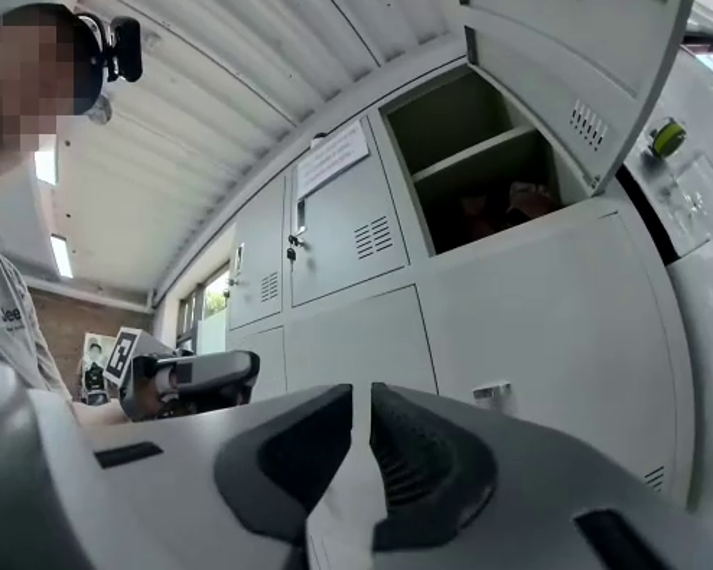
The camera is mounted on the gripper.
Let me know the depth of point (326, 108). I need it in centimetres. Maybe 122.9cm.
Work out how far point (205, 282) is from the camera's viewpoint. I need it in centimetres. Point (205, 282) sits about 282.9cm away.
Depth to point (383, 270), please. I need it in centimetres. That's 34.0cm.
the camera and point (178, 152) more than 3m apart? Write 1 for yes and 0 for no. 0
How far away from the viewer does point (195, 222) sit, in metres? Around 2.131m.
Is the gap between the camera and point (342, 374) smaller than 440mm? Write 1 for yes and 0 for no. 1
